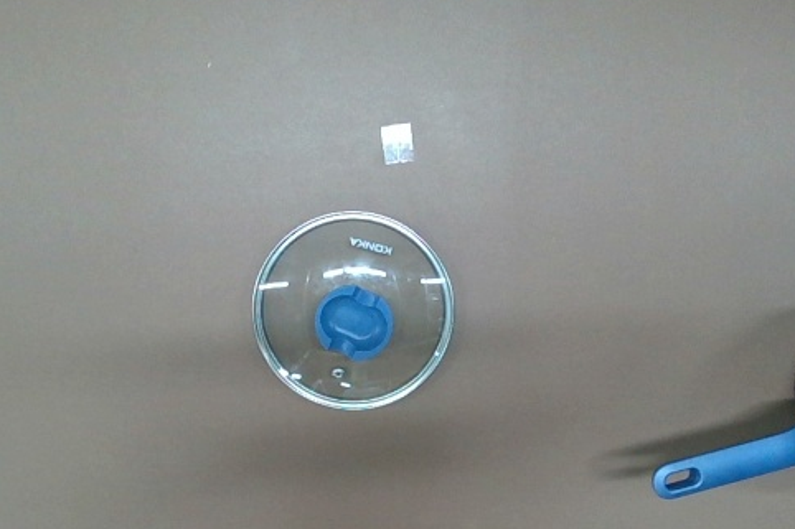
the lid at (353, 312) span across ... 6.7 inches
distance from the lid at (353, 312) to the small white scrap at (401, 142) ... 5.9 inches
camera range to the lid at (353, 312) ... 19.8 inches
